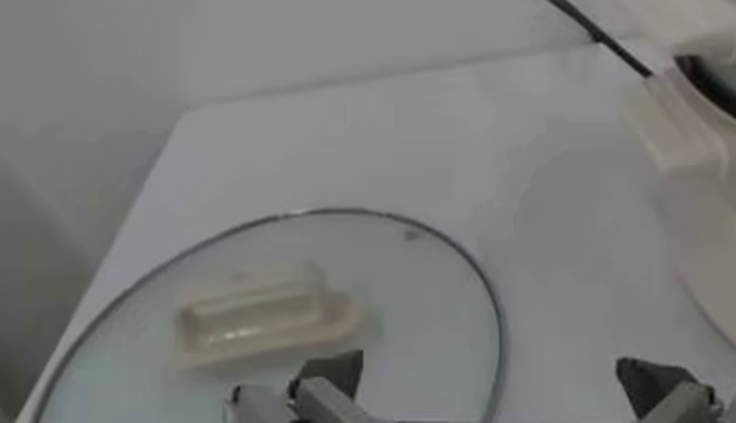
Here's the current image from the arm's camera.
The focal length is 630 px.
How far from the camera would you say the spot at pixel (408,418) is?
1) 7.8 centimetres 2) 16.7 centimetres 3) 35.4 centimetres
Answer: 3) 35.4 centimetres
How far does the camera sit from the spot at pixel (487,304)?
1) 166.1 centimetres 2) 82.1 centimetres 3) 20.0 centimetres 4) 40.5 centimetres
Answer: 4) 40.5 centimetres
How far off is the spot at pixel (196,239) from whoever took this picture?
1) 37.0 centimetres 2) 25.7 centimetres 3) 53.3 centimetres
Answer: 3) 53.3 centimetres
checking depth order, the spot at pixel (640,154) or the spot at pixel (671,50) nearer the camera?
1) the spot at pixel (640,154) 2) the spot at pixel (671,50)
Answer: 2) the spot at pixel (671,50)
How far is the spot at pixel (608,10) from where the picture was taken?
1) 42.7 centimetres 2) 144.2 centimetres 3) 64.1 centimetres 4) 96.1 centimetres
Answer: 3) 64.1 centimetres
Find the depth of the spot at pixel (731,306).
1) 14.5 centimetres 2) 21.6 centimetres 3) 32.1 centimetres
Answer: 3) 32.1 centimetres
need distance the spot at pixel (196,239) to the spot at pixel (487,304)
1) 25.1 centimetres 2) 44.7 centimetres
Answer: 1) 25.1 centimetres
